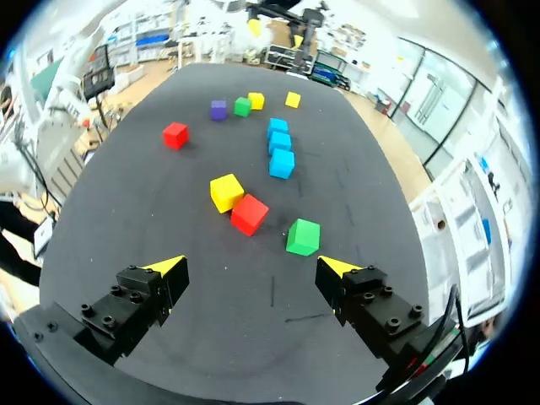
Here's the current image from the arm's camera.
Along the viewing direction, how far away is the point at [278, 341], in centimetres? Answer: about 14.1 centimetres
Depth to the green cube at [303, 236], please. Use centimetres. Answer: about 18.6 centimetres
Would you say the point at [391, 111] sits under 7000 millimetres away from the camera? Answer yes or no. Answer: yes
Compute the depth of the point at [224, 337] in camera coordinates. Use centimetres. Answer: about 13.5 centimetres
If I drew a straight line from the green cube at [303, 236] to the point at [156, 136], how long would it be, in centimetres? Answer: about 29.3 centimetres
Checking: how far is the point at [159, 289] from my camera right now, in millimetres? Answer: about 63 millimetres
